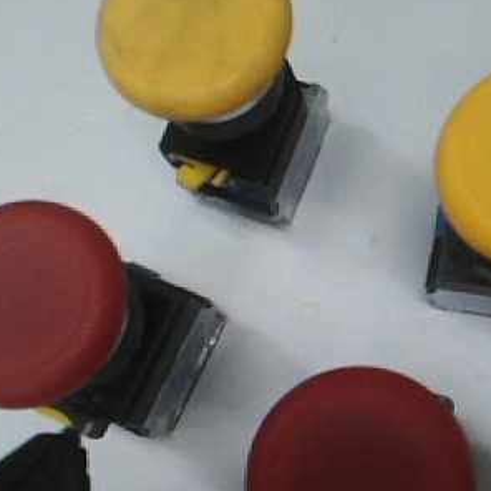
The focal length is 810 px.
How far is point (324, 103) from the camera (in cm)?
21.7
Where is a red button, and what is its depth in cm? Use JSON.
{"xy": [359, 468], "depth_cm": 13.4}
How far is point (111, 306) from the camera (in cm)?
14.6
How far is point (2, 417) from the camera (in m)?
0.222
